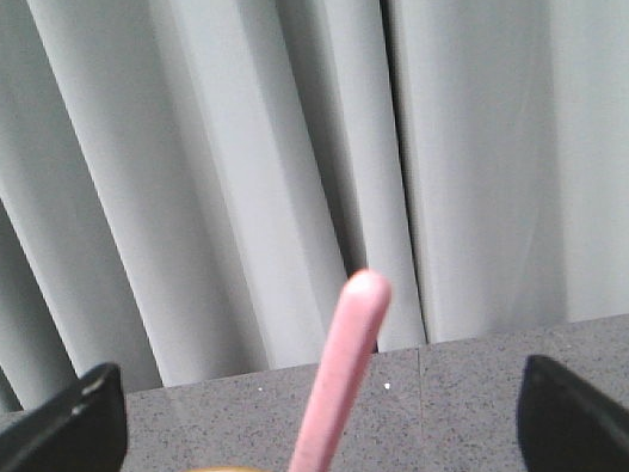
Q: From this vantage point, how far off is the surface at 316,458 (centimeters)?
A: 10.9
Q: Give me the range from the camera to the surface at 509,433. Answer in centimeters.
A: 36.4
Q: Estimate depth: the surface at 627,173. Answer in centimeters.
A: 44.7
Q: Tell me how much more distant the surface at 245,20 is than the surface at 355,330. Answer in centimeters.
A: 32.1
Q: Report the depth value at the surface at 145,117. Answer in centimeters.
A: 47.7
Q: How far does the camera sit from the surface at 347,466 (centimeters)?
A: 37.2
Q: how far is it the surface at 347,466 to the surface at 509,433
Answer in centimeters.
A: 10.2
